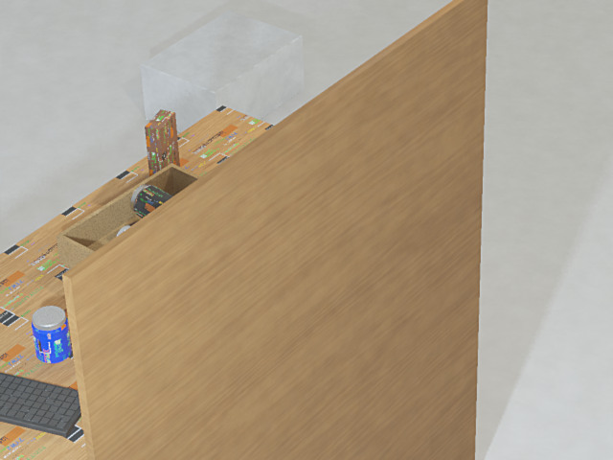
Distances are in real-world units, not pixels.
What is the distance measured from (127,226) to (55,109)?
241.8cm

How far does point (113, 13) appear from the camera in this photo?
23.173 ft

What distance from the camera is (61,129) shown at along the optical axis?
6.379 metres

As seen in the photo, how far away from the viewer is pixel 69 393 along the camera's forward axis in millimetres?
3784

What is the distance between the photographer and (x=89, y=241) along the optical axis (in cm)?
423.1

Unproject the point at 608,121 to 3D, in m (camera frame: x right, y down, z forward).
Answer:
(1.048, -0.377, 6.307)

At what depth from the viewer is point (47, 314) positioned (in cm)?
385.8

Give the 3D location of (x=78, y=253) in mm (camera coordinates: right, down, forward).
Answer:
(-518, 53, 4122)

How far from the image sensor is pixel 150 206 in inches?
165.72

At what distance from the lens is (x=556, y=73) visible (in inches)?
259.22

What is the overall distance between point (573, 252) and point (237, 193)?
7.916 feet

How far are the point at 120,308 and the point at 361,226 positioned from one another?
77.4cm

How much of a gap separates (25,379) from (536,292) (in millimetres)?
2135

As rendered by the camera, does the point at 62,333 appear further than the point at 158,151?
No

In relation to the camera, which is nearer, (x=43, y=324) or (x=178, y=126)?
(x=43, y=324)

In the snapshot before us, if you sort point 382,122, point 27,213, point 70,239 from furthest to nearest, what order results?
1. point 27,213
2. point 70,239
3. point 382,122

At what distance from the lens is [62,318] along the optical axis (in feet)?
12.618
